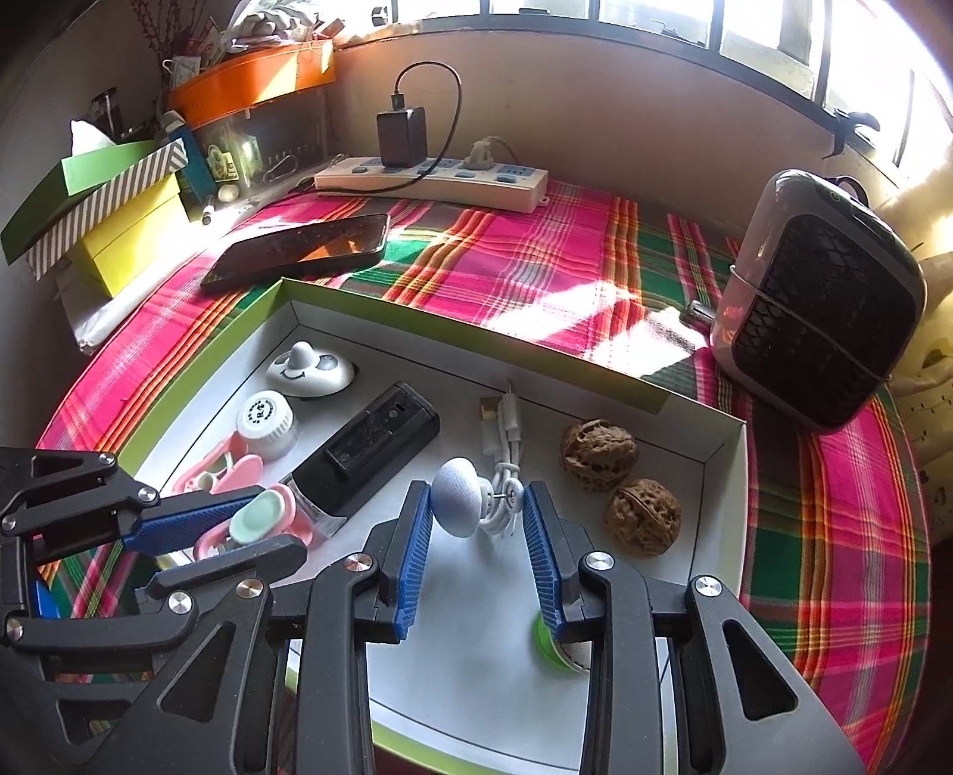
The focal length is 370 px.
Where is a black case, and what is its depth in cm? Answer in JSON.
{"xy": [370, 459], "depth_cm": 12.8}
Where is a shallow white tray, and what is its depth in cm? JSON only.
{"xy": [724, 453], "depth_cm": 12.7}
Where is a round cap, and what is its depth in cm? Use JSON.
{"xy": [265, 418], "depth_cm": 13.9}
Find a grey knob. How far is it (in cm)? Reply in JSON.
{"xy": [456, 498], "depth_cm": 10.6}
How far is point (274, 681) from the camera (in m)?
0.05
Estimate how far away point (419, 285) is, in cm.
22.2
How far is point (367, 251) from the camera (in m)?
0.23
